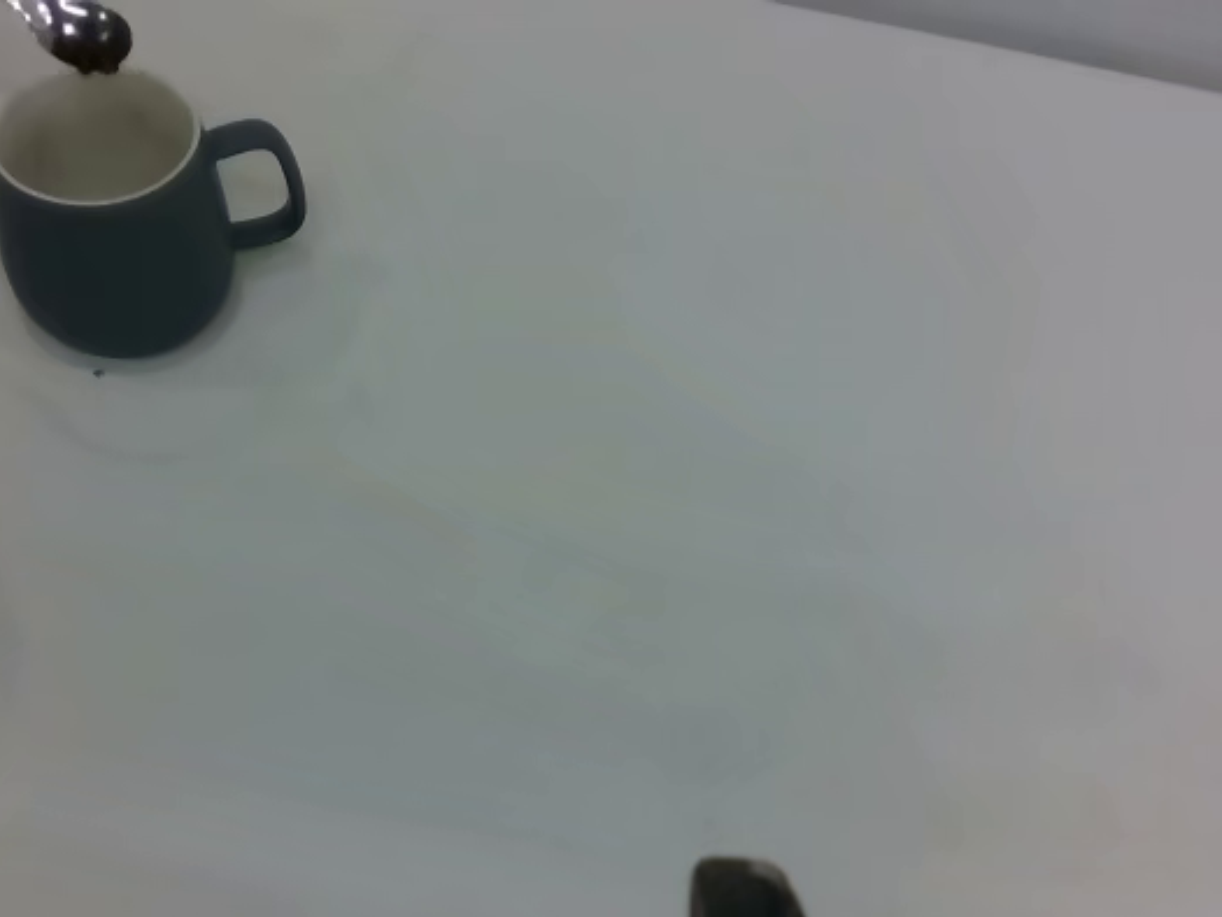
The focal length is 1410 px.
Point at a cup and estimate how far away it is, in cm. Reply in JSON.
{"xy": [105, 257], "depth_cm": 54.1}
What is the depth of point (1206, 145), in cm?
68.6
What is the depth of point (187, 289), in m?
0.577
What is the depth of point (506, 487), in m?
0.569
